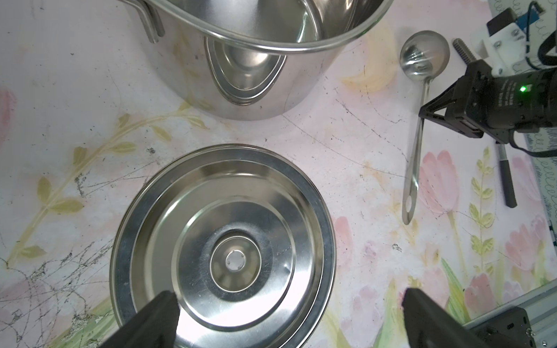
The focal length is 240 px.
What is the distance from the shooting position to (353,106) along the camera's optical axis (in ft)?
1.201

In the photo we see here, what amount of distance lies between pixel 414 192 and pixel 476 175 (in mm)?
143

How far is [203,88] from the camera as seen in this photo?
0.247m

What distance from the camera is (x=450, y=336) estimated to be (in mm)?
67

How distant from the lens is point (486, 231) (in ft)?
1.308

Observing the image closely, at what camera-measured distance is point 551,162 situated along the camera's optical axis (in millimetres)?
476

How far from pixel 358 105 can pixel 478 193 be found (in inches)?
10.59

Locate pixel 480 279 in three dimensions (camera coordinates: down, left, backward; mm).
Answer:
(165, -338, -382)

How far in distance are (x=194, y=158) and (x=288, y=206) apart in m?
0.131

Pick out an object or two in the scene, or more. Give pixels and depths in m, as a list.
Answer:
- pot [175,85]: 0.273 m

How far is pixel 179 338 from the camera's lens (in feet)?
0.873

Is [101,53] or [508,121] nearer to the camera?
[508,121]

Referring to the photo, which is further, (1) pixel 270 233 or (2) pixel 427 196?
(2) pixel 427 196

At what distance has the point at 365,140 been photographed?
36.4 cm

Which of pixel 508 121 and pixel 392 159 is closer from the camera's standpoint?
pixel 508 121

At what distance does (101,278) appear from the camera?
0.871 feet

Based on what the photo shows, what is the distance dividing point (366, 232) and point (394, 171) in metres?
0.104

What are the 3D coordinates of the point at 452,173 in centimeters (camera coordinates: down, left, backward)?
(-0.1, -30.2, -39.6)
